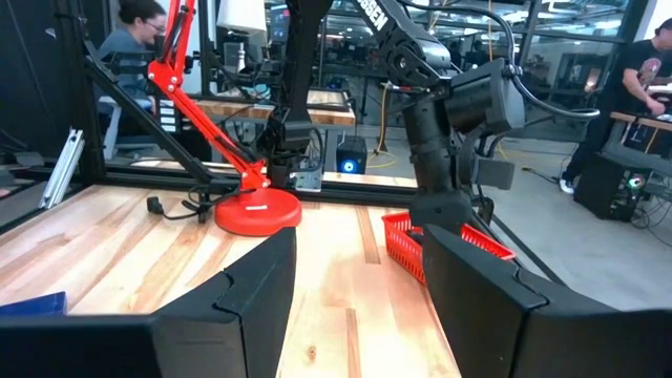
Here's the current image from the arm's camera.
Q: In this image, would the blue block at (49, 305) be right or left of the red tray at (404, 250)?
(A) left
(B) right
A: A
Q: Would the fingertips stop short of being level with the red tray at (404, 250) if the gripper moved 20 cm the way it points?
(A) Yes
(B) No
A: A
